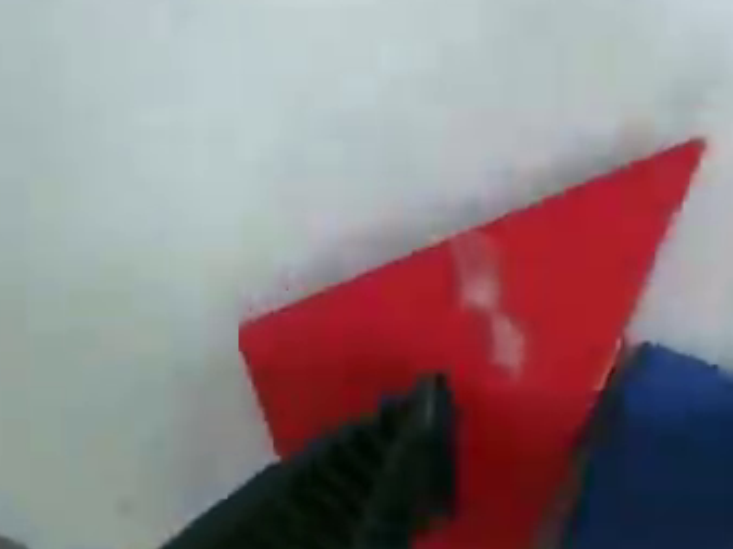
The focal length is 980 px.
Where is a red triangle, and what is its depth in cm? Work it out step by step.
Pixel: (517, 307)
Opposite edges: (243, 326), (567, 463)
Size in the image = sqrt((567 - 243)**2 + (463 - 326)**2) = 352 px
Real size ~ 5.0 cm
Depth = focal length * real size / size in the image = 980 * 5.0 / 352 = 13.9 cm
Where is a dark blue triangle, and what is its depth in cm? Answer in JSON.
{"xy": [714, 502], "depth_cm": 13.1}
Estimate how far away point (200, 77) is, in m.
0.145
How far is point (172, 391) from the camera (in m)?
0.144
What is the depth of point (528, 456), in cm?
13.6
